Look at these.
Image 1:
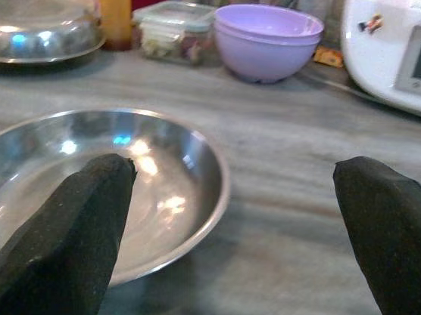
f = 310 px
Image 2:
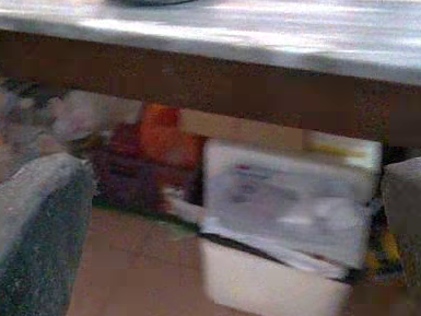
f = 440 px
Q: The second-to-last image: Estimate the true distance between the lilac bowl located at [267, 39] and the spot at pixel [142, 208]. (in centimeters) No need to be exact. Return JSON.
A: {"answer_cm": 25}
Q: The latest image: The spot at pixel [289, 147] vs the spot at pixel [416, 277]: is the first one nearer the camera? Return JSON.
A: {"answer": false}
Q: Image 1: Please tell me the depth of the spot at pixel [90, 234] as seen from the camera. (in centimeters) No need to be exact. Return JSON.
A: {"answer_cm": 7}
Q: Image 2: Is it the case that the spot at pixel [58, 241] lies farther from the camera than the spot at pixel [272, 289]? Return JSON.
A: {"answer": false}
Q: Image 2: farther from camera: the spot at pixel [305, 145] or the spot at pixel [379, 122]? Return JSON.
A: {"answer": "spot at pixel [305, 145]"}
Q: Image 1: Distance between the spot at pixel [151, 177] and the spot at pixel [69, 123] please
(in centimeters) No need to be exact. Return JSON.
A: {"answer_cm": 7}
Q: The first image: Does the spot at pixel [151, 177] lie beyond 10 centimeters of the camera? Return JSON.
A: {"answer": true}
